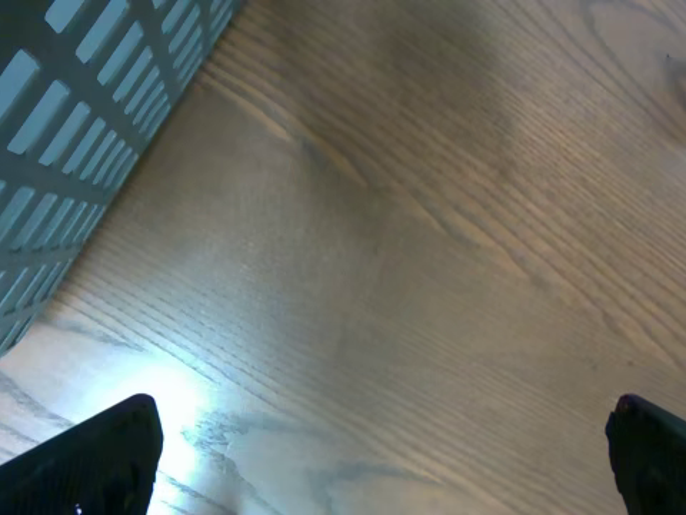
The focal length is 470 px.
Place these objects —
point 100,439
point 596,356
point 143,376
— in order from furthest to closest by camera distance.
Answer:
point 596,356 > point 143,376 > point 100,439

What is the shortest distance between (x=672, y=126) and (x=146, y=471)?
50.0 centimetres

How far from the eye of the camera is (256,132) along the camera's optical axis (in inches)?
13.91

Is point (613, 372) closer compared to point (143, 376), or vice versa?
point (143, 376)

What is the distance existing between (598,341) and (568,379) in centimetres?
4.5

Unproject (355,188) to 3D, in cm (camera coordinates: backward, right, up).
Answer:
(-36.4, 1.0, 5.4)

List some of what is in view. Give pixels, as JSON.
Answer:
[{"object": "grey mesh basket", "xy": [36, 129]}]

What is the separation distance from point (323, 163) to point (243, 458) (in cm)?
23.0

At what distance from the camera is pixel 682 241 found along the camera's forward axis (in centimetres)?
41.2

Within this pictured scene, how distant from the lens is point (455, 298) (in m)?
0.376

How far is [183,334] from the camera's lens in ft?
1.130

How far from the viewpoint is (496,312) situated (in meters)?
0.382

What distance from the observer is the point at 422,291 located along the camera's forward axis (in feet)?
1.222

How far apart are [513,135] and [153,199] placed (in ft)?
0.954

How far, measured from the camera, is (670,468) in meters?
0.067

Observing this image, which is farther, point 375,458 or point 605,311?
point 605,311

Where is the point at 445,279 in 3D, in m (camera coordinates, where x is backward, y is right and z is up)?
(-0.375, 0.084, -0.018)

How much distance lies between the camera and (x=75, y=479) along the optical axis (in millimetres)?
77
